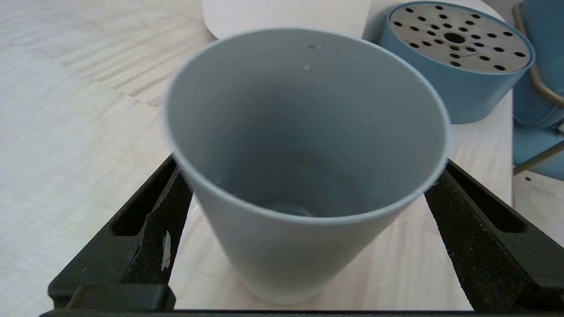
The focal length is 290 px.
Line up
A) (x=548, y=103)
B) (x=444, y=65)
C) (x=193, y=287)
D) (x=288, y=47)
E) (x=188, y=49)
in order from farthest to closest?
(x=548, y=103)
(x=188, y=49)
(x=444, y=65)
(x=193, y=287)
(x=288, y=47)

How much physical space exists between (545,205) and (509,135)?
1.123 m

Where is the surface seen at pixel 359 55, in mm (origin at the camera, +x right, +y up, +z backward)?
(28, 40, -103)

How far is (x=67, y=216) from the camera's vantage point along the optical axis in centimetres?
16.9

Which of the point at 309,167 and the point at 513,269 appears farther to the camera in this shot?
the point at 309,167

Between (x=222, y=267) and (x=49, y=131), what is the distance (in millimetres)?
173

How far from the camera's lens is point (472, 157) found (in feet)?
0.750

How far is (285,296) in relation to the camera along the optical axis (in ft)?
0.416

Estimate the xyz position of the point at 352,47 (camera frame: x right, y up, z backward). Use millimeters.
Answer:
(26, 42, -102)

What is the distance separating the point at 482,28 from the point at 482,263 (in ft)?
0.881

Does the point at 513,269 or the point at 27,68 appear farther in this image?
the point at 27,68

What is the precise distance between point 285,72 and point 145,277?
8.4cm

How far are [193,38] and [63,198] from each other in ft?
0.706

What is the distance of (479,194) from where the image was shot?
9.3 centimetres

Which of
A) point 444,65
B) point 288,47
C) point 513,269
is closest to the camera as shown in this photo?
point 513,269

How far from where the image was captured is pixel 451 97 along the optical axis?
0.748 ft

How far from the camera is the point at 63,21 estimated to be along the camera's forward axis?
0.324 meters

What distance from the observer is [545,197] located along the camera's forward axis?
42.02 inches

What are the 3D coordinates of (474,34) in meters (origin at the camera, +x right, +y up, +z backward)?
(0.174, 0.117, -0.255)

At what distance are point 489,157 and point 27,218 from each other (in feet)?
1.063

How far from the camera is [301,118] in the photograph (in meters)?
0.130

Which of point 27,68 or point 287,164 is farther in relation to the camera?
point 27,68

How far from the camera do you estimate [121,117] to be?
229mm
